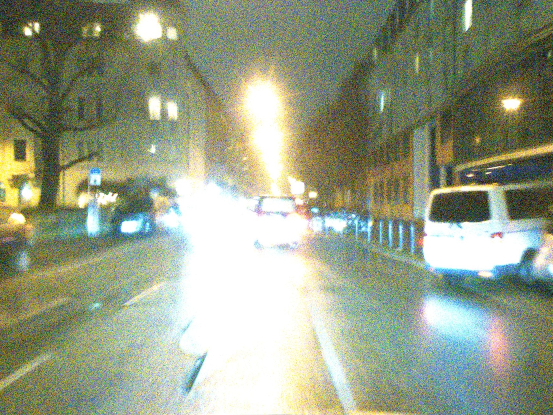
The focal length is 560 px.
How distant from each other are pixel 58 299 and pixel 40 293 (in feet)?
3.34

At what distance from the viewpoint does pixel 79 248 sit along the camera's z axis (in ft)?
65.8

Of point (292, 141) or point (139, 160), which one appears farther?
point (139, 160)

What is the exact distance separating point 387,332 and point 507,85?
19.7 metres

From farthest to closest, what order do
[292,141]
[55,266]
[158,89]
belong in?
1. [158,89]
2. [292,141]
3. [55,266]

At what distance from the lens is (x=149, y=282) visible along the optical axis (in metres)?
11.3

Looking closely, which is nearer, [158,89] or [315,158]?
[315,158]

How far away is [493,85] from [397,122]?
2513cm

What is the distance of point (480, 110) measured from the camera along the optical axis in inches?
1046

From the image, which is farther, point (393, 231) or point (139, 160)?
point (139, 160)

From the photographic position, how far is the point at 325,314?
7865 mm

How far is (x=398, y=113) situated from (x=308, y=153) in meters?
17.3

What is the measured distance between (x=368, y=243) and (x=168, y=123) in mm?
31437

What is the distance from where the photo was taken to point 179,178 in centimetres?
5145

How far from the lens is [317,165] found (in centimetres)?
3601

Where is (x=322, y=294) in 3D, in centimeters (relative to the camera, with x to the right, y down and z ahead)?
(82, 147, 995)

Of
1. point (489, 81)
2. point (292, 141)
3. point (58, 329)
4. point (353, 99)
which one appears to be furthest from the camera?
point (353, 99)

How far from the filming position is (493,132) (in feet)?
82.8

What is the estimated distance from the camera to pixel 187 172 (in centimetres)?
5175

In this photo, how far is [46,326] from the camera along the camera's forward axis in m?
7.13

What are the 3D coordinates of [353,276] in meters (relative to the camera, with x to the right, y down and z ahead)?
(1.70, 1.46, 12.33)

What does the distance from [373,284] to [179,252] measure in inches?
350

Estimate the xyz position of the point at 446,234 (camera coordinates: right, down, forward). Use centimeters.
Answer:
(333, 51, 1092)
